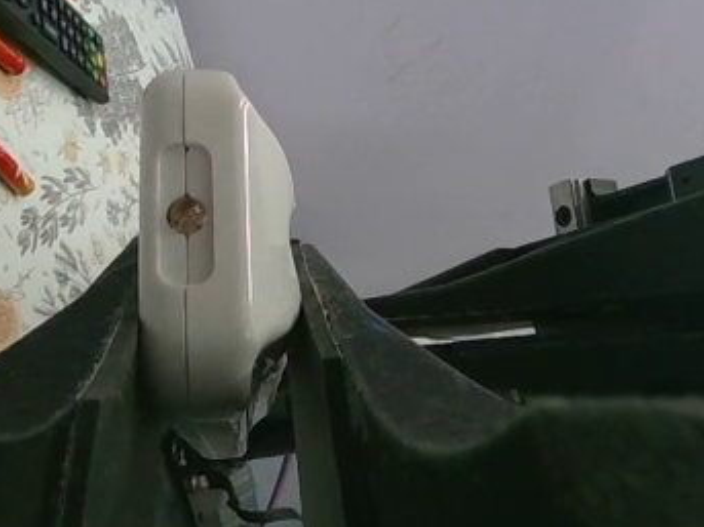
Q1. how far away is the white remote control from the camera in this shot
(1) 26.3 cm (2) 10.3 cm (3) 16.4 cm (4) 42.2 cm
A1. 2

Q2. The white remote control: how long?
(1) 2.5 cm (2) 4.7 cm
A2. 2

